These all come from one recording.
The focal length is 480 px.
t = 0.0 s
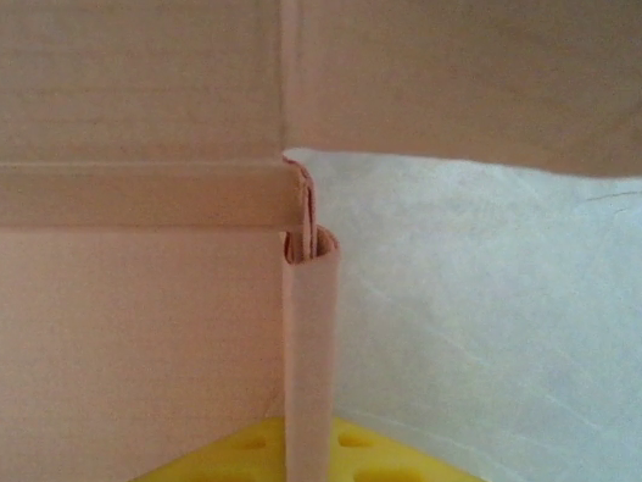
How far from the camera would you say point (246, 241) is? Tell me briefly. 0.096 meters.
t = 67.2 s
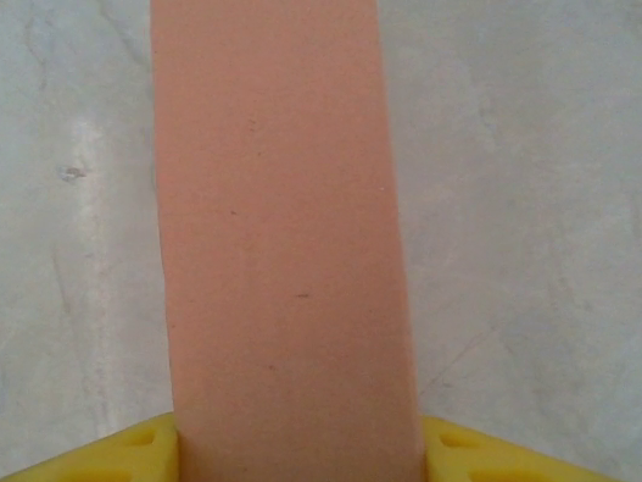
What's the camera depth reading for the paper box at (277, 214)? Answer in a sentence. Its depth is about 0.080 meters.
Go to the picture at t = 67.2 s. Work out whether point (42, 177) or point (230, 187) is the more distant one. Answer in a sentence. Point (42, 177) is further.
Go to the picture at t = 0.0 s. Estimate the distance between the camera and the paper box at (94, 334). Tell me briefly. Depth: 0.096 meters.
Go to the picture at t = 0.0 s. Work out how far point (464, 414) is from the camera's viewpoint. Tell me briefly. Somewhere near 0.102 meters.
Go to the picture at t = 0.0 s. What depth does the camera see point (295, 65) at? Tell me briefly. Depth: 0.094 meters.
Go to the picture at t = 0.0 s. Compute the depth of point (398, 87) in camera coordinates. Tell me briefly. Maybe 0.096 meters.
